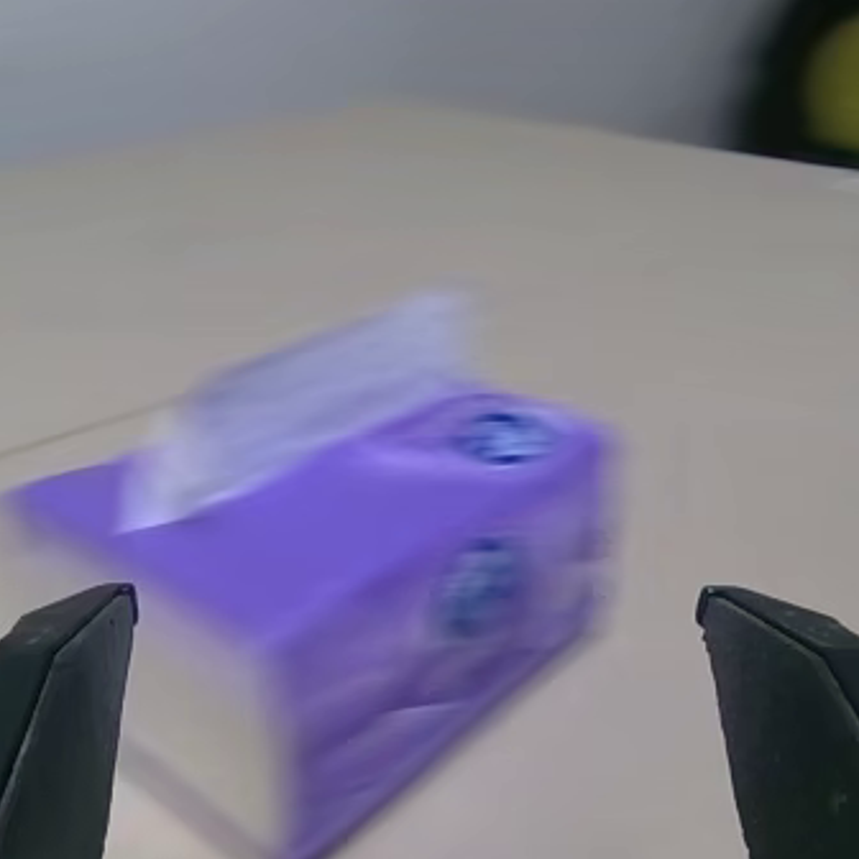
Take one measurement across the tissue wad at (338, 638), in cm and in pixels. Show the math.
Actual size ≈ 8.0 cm
Opposite edges: (305, 461), (371, 815)
Size in the image = √((371 − 305)² + (815 − 461)²) = 360 px
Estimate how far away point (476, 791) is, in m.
0.23
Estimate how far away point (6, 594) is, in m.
0.32
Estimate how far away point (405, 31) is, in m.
1.19
